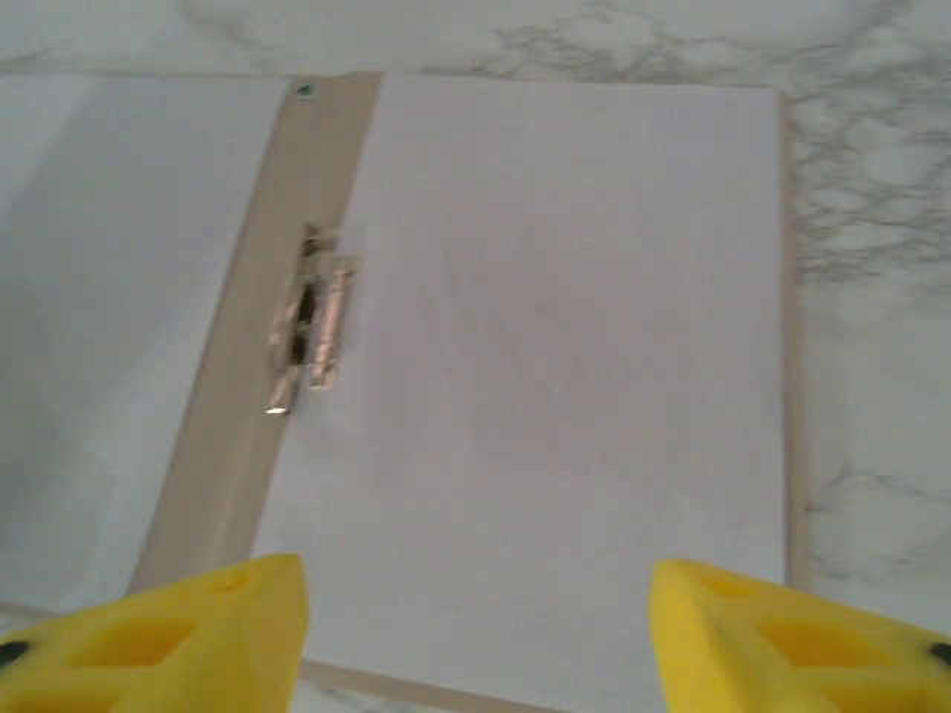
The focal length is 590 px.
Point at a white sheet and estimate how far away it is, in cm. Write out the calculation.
Location: (550, 419)
Edges: (334, 388), (781, 403)
Apparent size = √((781 − 334)² + (403 − 388)²) = 447 px
Real size ≈ 19.6 cm
Depth = focal length × real size ÷ apparent size = 590 × 19.6 ÷ 447 = 25.9 cm
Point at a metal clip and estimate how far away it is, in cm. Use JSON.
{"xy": [308, 326], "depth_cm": 28.3}
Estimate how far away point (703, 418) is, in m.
0.247
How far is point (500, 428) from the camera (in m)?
0.255
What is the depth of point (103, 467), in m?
0.271
